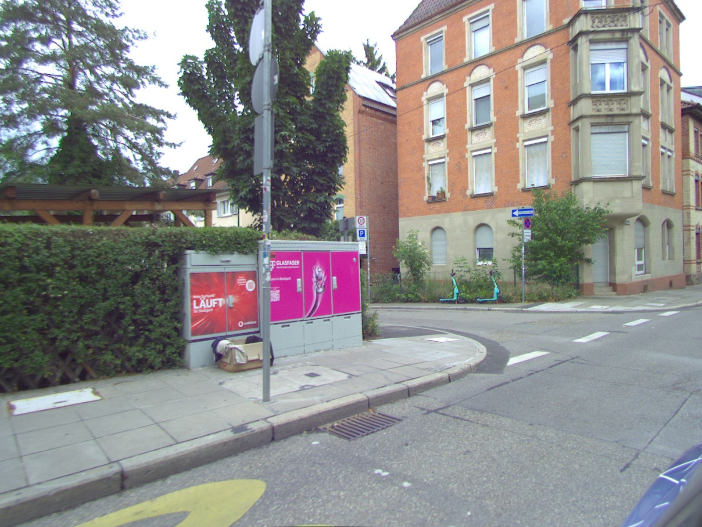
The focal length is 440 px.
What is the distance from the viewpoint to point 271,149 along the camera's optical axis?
4.52 meters

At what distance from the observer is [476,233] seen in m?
21.8

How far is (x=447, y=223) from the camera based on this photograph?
22764mm

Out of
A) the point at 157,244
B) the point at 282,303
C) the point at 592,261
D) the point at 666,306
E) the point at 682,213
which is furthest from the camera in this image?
the point at 682,213

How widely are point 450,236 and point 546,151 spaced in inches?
225

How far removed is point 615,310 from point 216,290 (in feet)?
41.0

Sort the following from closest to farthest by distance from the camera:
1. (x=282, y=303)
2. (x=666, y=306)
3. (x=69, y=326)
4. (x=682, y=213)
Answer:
(x=69, y=326) → (x=282, y=303) → (x=666, y=306) → (x=682, y=213)

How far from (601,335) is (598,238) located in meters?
11.4

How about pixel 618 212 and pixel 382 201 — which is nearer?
pixel 618 212

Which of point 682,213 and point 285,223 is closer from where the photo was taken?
point 285,223

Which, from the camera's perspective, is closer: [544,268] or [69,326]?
[69,326]

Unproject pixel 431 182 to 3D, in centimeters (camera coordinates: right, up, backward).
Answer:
(426, 414, -2347)

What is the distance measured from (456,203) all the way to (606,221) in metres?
6.51

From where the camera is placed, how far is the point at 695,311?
42.5ft

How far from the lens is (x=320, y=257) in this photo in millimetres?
7128

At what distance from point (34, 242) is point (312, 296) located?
3790 millimetres

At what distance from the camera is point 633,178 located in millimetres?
17687

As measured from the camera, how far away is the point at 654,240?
20807 mm

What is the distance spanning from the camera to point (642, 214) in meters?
20.4

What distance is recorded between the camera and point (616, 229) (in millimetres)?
18527

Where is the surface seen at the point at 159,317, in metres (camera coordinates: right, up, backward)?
(-2.55, -0.69, -5.64)

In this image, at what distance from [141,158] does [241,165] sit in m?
20.7

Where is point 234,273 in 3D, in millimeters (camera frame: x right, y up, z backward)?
(-1698, -140, -6210)
